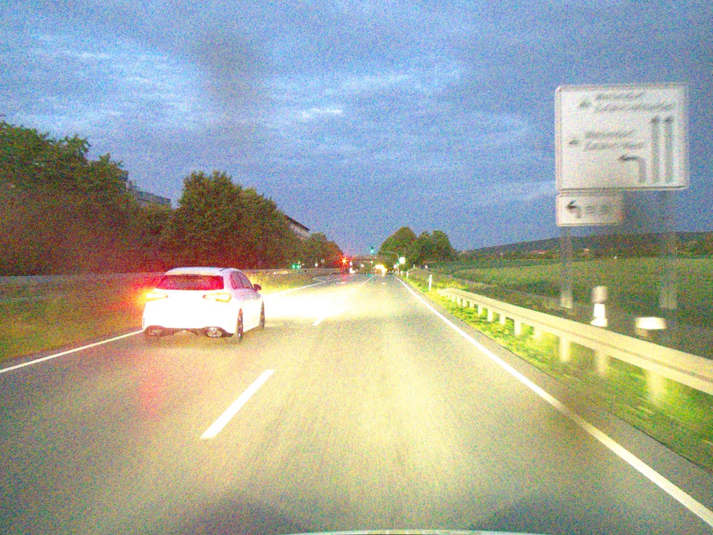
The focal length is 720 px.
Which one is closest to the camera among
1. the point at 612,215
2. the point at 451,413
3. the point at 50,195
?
the point at 451,413

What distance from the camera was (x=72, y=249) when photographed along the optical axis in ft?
182

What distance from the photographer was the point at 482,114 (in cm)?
1453

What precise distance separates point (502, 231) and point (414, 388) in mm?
6409

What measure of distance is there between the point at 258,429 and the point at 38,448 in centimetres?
185

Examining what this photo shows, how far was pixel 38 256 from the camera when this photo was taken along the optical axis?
47438 mm

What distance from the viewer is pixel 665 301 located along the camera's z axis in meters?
31.7

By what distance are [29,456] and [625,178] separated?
38.9 ft

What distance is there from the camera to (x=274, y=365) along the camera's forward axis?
436 inches

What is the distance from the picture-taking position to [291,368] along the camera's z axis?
10.7 metres

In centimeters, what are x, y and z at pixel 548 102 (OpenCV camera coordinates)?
(387, -316, 1430)

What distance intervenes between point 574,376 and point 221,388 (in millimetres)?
5141

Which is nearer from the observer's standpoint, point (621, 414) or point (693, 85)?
point (621, 414)

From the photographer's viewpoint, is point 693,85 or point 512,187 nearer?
point 693,85

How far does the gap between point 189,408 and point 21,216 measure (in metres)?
41.0

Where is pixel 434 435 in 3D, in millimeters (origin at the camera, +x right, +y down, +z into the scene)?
(701, 1441, 6461)

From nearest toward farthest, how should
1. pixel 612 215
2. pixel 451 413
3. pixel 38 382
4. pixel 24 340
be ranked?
1. pixel 451 413
2. pixel 38 382
3. pixel 24 340
4. pixel 612 215

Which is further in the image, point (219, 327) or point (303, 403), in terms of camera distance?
point (219, 327)

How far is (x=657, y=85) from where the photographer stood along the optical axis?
13997 mm

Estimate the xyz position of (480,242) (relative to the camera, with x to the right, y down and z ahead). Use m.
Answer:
(2.54, -0.49, 14.68)

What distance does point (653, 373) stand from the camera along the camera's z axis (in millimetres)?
8191

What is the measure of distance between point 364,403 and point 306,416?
926 millimetres

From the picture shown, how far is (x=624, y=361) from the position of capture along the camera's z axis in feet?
33.0
